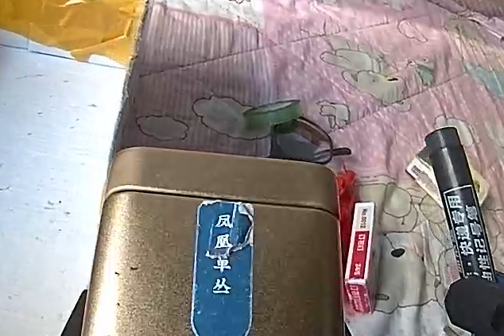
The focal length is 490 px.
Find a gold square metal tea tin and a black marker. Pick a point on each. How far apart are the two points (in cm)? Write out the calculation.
Gold square metal tea tin: pixel (213, 288), depth ≈ 8.0 cm
Black marker: pixel (472, 225), depth ≈ 15.5 cm
Difference across the image ≈ 9.4 cm
Depth difference = 15.5 - 8.0 = 7.5 cm
Total distance = √(difference across the image² + depth difference²) = √(9.4² + 7.5²) = 12.0 cm
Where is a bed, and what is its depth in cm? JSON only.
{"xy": [404, 50], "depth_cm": 56.7}
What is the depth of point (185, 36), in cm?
46.0
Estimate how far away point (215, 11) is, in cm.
50.4
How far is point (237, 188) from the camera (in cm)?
8.9
